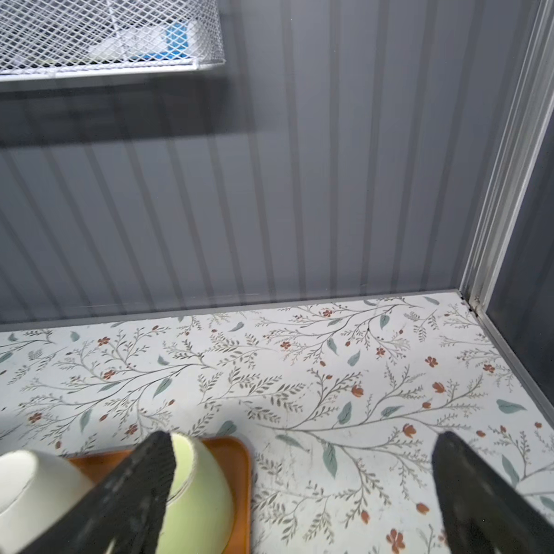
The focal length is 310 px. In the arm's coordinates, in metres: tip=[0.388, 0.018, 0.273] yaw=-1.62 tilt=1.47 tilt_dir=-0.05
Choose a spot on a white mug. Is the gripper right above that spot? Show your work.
White mug: pixel (16, 498)
Going straight down, the gripper lands: below the picture
Error right in the picture ≈ -0.225 m
Error up in the picture ≈ 0.057 m
Picture right, in the arm's axes = (cos(yaw), sin(yaw)) = (cos(-1.62), sin(-1.62)) = (-0.049, -0.999)
Picture up, in the arm's axes = (-sin(yaw), cos(yaw)) = (0.999, -0.049)
Move = error right · picture right + error up · picture up = -0.225 · (-0.049, -0.999) + 0.057 · (0.999, -0.049) = (0.068, 0.222) m
Goal = tip + move = (0.388, 0.018) + (0.068, 0.222) = (0.456, 0.240) m
Distance to move = √(0.068² + 0.222²) = 0.232 m
Lined up (within 0.02 m)? 0.232 ≥ 0.02, so no
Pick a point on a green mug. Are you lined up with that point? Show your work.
Green mug: pixel (204, 498)
Going straight down, the gripper lands: below the picture
Error right in the picture ≈ -0.091 m
Error up in the picture ≈ 0.067 m
Picture right, in the arm's axes = (cos(yaw), sin(yaw)) = (cos(-1.62), sin(-1.62)) = (-0.049, -0.999)
Picture up, in the arm's axes = (-sin(yaw), cos(yaw)) = (0.999, -0.049)
Move = error right · picture right + error up · picture up = -0.091 · (-0.049, -0.999) + 0.067 · (0.999, -0.049) = (0.071, 0.088) m
Goal = tip + move = (0.388, 0.018) + (0.071, 0.088) = (0.459, 0.106) m
Distance to move = √(0.071² + 0.088²) = 0.113 m
Lined up (within 0.02 m)? 0.113 ≥ 0.02, so no
